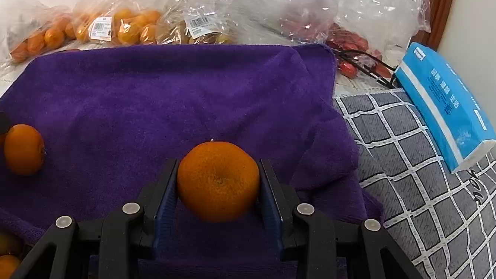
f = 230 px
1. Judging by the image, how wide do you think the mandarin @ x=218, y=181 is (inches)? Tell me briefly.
The breadth of the mandarin @ x=218, y=181 is about 1.5 inches.
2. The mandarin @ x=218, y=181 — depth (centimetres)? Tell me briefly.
Relative to the camera, the mandarin @ x=218, y=181 sits at a depth of 9.4 centimetres.
